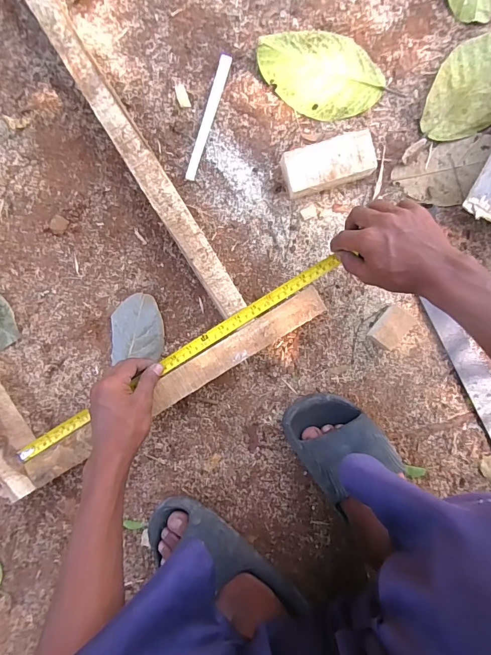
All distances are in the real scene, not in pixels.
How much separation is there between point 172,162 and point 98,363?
31.9 centimetres

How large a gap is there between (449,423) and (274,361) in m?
0.260

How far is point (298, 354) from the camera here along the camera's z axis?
536 millimetres

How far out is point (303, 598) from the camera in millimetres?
505

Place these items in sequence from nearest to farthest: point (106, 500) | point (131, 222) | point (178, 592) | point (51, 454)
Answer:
point (178, 592), point (106, 500), point (51, 454), point (131, 222)

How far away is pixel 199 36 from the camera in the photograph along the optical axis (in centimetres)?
54.6

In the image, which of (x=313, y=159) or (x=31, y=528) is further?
(x=31, y=528)

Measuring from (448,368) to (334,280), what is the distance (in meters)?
0.204

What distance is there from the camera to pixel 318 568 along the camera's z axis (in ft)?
1.717

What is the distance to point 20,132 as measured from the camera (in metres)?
0.556

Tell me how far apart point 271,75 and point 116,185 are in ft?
0.909

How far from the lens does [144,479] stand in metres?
0.545

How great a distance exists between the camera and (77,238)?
1.825 feet

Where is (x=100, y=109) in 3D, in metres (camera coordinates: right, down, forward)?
(-0.193, -0.291, 0.491)

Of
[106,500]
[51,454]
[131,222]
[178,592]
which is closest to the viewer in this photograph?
[178,592]

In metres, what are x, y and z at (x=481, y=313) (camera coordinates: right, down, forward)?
(0.220, -0.013, 0.344)

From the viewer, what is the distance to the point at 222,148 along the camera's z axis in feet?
1.788

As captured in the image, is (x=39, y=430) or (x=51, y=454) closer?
(x=51, y=454)

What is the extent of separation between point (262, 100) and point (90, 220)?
31.1 cm

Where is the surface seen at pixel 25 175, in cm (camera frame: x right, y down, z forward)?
(-33.2, -23.0, 55.7)

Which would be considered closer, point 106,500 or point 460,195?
point 106,500

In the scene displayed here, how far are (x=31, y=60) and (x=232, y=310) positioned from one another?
0.496 m

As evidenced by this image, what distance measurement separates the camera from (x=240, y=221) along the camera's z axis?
54.7 cm
